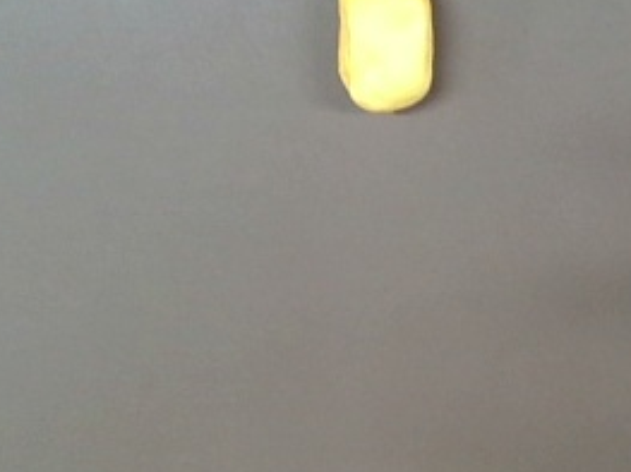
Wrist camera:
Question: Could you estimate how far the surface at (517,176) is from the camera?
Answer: 60.8 centimeters

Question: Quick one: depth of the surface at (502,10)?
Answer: 58.6 centimeters

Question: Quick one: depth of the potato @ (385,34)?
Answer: 55.4 centimeters

